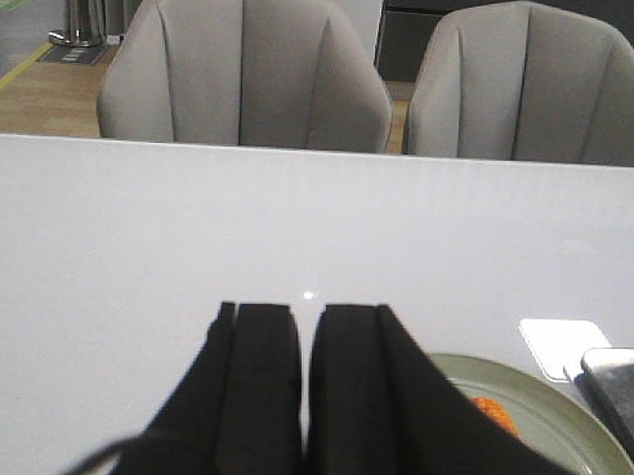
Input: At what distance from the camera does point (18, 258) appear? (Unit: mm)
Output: 601 mm
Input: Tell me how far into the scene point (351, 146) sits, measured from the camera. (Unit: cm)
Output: 109.8 cm
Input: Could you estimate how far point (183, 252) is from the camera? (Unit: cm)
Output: 63.7 cm
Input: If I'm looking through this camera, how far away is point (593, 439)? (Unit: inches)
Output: 17.6 in
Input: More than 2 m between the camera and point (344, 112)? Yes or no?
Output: No
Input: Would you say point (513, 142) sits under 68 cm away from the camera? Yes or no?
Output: No
